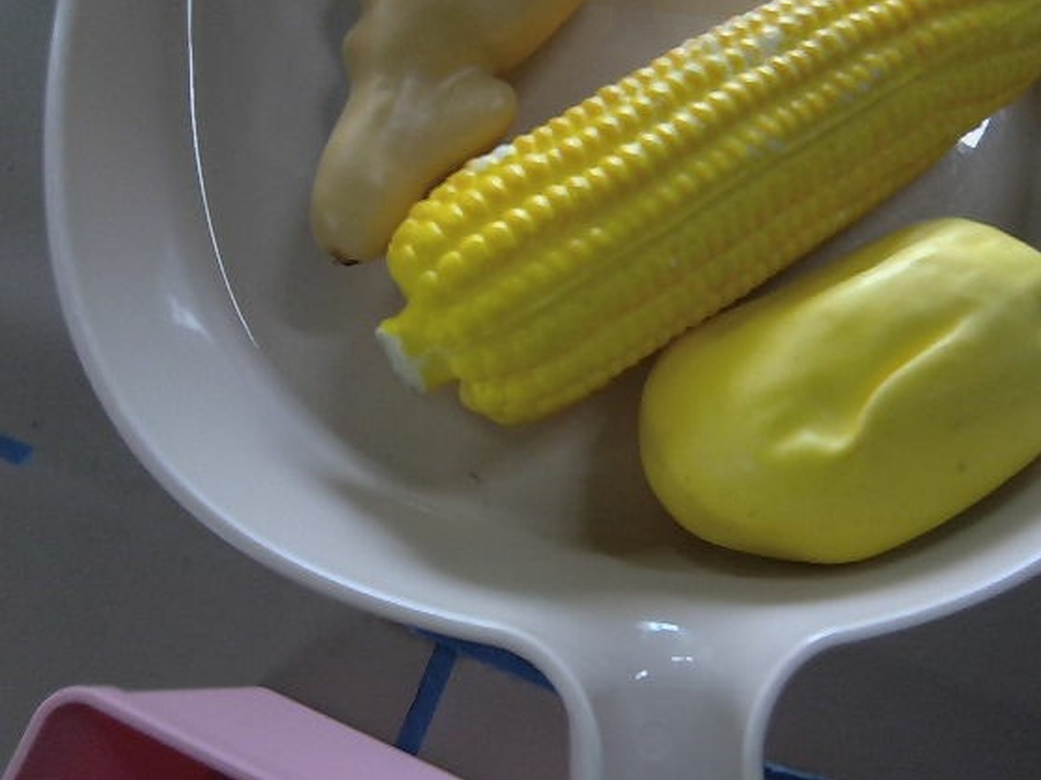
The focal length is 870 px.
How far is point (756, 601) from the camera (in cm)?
15.9
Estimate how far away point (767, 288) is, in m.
0.182
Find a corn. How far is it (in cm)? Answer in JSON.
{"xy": [599, 236], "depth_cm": 15.5}
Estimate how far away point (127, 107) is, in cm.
18.4
